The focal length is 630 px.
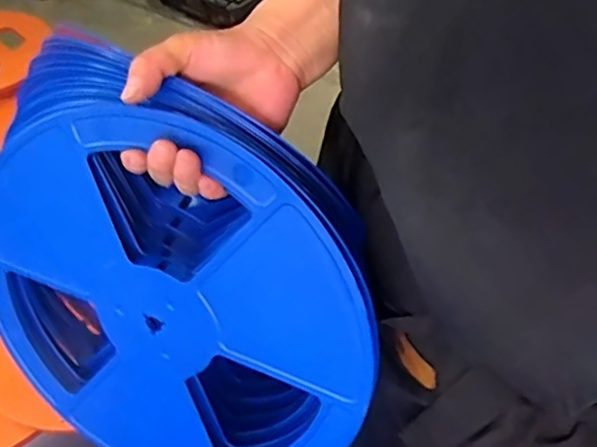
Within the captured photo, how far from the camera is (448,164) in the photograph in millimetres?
266

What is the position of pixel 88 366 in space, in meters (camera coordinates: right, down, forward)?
(-0.184, 0.125, 0.544)

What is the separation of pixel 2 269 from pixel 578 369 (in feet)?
1.387

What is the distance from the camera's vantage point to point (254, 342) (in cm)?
44.2

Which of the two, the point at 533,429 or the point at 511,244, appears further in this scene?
the point at 533,429

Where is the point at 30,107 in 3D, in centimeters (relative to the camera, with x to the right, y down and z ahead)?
(-19.5, -8.4, 44.9)

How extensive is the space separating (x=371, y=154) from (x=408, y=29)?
66mm

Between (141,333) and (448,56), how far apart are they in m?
0.317

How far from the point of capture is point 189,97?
1.294 feet

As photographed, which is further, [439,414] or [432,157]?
[439,414]

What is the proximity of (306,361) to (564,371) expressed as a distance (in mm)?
215

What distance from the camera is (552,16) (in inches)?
8.53

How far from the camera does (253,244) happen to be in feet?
1.327

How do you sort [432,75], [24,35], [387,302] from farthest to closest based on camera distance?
1. [24,35]
2. [387,302]
3. [432,75]

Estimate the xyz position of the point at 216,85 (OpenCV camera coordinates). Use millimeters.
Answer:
(-54, -90, 407)

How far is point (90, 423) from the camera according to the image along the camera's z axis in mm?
536

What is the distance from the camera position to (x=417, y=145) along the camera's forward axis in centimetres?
28.5

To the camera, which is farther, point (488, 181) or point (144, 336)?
point (144, 336)

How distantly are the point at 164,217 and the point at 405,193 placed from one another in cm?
24.3

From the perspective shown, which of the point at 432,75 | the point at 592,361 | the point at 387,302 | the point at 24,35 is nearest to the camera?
the point at 592,361

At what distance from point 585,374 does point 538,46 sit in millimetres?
120

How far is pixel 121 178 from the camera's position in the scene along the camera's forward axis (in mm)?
473

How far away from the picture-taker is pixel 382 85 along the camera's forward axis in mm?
304
